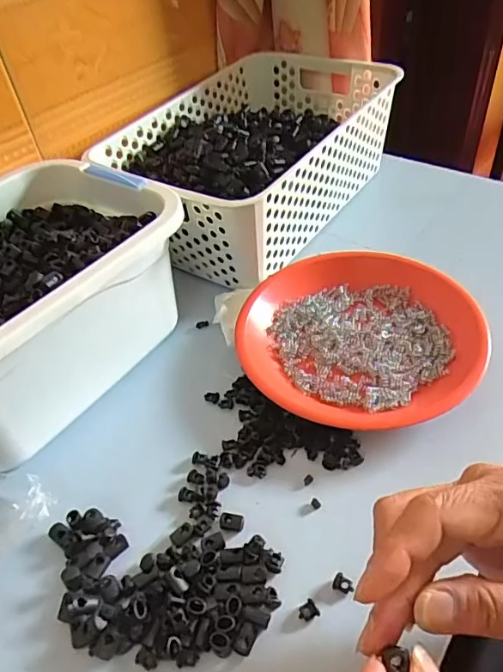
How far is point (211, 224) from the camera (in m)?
0.501
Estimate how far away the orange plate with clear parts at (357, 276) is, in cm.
42.2
